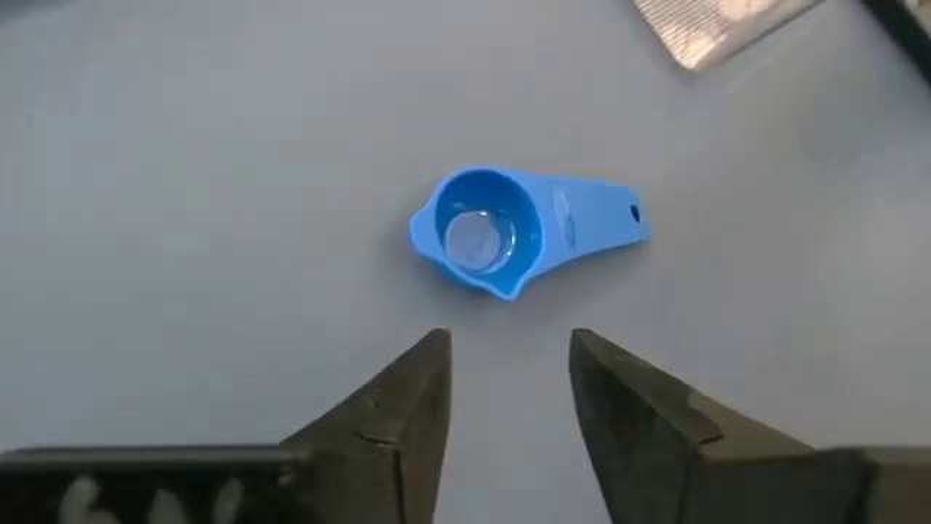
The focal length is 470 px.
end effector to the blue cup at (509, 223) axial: 108mm.
